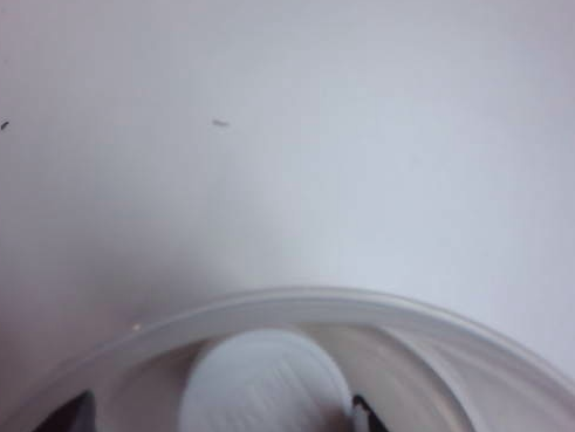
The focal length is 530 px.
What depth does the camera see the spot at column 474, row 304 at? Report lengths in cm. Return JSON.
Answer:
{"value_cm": 16.8}
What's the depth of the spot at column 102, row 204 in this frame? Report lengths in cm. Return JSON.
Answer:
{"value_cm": 15.9}
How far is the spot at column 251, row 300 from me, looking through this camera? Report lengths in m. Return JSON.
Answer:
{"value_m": 0.161}
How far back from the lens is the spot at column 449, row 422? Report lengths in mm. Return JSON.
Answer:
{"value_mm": 165}
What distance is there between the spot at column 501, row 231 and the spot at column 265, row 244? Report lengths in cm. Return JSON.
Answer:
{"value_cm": 7.4}
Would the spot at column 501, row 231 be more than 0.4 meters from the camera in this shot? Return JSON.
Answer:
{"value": false}
